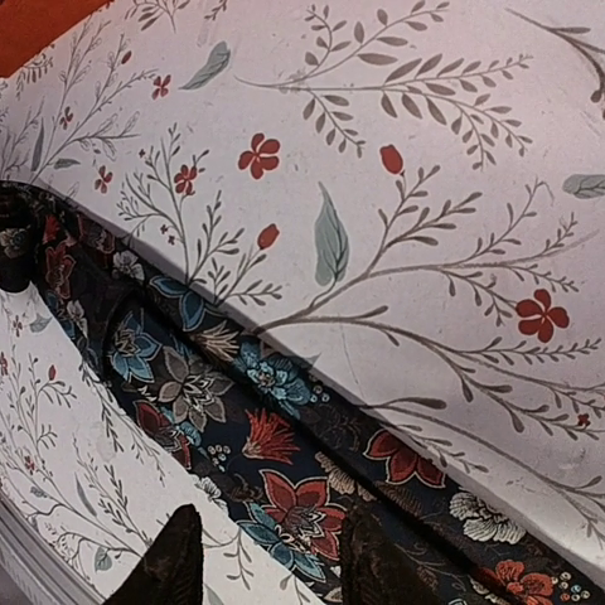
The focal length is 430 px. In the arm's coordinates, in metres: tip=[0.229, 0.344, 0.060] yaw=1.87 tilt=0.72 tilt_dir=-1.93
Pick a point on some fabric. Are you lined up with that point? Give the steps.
Fabric: at (291, 456)
Where the gripper would land if lowered straight down: (341, 464)
Error right in the image ~ -0.016 m
Error up in the image ~ 0.001 m
Image right, in the arm's axes = (cos(yaw), sin(yaw)) = (cos(1.87), sin(1.87)) = (-0.295, 0.956)
Image up, in the arm's axes = (-sin(yaw), cos(yaw)) = (-0.956, -0.295)
Move = error right * image right + error up * image up = -0.016 * (-0.295, 0.956) + 0.001 * (-0.956, -0.295) = (0.004, -0.016) m
New position = tip + move = (0.229, 0.344) + (0.004, -0.016) = (0.233, 0.328) m
Length of the move = sqrt(0.004**2 + (-0.016)**2) = 0.016 m
Lined up (within 0.02 m)? 0.016 < 0.02, so yes
